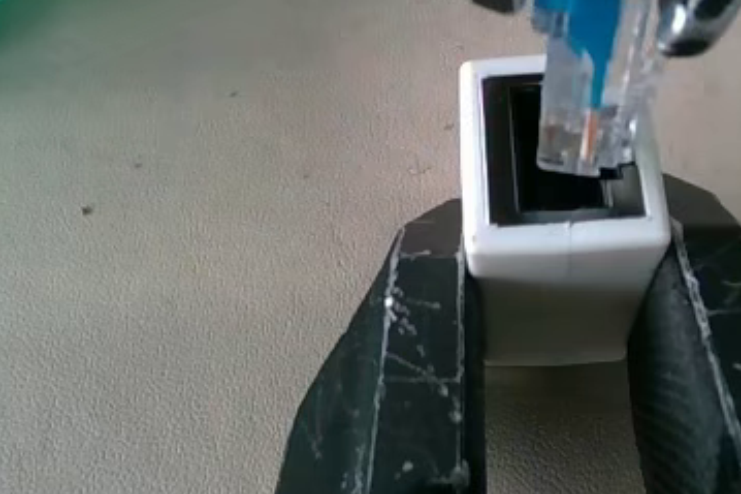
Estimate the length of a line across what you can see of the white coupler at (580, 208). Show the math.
Actual size ≈ 1.9 cm
Opposite edges: (462, 211), (667, 207)
Size in pixels = sqrt((667 - 462)^2 + (211 - 207)^2) = 205 px
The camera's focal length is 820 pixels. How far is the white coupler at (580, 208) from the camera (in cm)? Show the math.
Depth = focal length * actual size / size in pixels = 820 * 1.9 / 205 = 7.6 cm
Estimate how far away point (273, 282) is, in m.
0.10
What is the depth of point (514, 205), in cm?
7.6
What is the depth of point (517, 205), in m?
0.08
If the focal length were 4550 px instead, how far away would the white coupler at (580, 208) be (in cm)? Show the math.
Depth = focal length * actual size / size in pixels = 4550 * 1.9 / 205 = 42.2 cm
